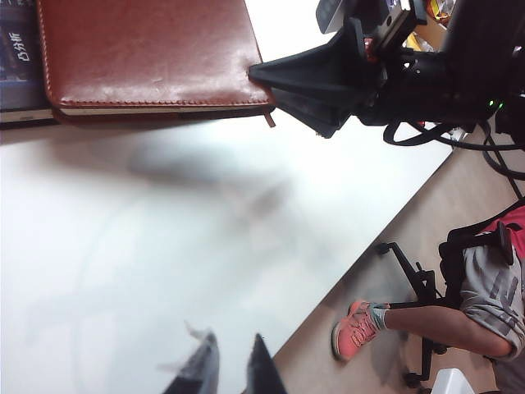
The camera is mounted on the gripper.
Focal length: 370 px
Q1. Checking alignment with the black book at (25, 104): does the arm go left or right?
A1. left

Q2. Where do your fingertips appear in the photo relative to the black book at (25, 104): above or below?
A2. below

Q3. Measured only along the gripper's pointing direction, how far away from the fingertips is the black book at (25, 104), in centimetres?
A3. ~15.9 cm

